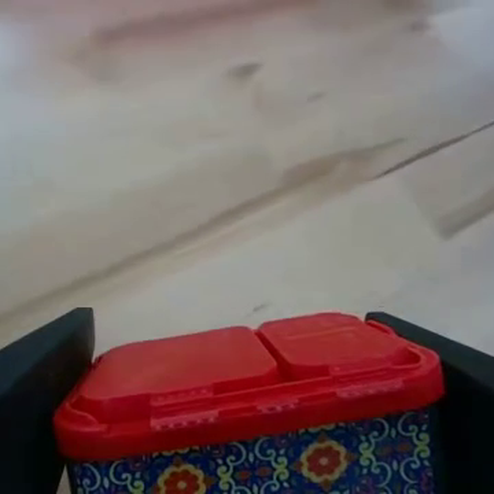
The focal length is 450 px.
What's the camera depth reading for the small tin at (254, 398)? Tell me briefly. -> The small tin at (254, 398) appears at a camera distance of 6.8 centimetres.
